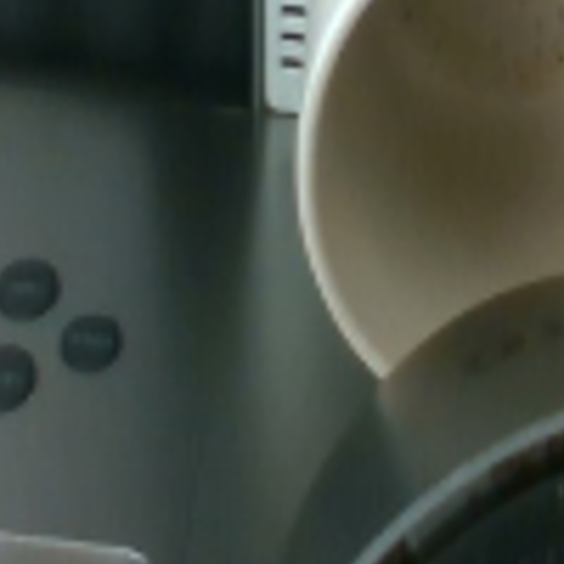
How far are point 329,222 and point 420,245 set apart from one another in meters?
0.039

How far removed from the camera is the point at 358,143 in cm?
31.5

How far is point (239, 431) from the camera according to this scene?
320 mm

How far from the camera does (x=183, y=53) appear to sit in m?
0.400

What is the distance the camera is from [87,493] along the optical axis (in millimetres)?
310

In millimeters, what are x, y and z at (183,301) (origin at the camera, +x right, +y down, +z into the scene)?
(-25, 3, 344)

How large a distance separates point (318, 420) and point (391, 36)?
0.231 ft

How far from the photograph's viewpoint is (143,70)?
15.76 inches

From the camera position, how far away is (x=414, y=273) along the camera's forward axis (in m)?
0.317

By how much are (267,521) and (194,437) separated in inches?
0.95

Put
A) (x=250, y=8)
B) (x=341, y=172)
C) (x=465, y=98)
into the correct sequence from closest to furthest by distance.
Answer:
(x=341, y=172) → (x=465, y=98) → (x=250, y=8)

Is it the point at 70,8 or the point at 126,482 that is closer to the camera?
the point at 126,482

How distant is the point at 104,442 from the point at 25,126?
9.0 centimetres

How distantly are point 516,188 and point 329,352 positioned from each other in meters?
0.055

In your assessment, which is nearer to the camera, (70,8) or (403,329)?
(403,329)

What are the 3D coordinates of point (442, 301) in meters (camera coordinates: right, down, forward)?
(0.037, 0.003, 0.318)

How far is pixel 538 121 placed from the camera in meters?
0.353

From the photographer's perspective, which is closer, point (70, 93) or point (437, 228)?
point (437, 228)

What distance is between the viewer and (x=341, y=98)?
30.0 cm

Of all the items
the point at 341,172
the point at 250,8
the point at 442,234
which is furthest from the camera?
the point at 250,8

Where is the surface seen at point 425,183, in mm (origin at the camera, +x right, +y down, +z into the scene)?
(35, -16, 338)

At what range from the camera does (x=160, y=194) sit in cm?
36.7

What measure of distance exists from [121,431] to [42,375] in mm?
24
